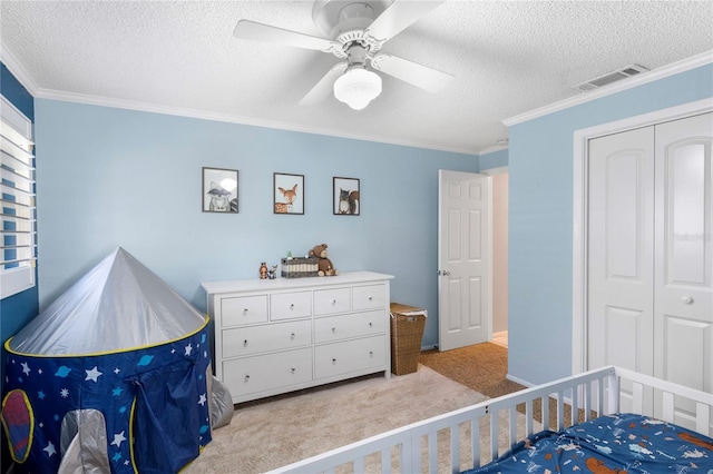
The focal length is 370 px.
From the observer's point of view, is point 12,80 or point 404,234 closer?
point 12,80

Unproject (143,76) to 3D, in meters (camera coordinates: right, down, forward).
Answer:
(-1.35, -1.01, 2.34)

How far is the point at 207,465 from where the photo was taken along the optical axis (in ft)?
6.97

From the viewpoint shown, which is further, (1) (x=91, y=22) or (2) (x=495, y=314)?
(2) (x=495, y=314)

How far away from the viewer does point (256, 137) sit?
10.7ft

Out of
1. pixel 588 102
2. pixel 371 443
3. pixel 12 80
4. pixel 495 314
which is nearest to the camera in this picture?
pixel 371 443

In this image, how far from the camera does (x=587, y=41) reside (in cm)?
195

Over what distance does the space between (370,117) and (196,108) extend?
1.42 m

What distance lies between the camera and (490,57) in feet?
6.95

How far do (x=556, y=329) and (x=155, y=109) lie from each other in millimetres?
3594

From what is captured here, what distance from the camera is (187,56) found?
81.7 inches

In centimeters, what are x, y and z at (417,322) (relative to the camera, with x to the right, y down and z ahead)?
(57, 80, 350)

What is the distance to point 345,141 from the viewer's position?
12.2ft

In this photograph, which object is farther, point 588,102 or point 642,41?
point 588,102

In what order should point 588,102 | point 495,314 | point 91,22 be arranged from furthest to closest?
1. point 495,314
2. point 588,102
3. point 91,22

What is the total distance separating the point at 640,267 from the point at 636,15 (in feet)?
5.17

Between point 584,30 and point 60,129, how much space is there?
333 centimetres

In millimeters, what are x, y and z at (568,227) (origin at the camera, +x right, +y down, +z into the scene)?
(1634, -73, 2855)

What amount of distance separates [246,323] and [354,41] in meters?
2.06

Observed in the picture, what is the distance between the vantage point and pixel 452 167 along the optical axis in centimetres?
436

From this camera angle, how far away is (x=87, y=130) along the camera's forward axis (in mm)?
2697

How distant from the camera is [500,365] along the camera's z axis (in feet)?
12.0

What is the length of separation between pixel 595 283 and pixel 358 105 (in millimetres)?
2255
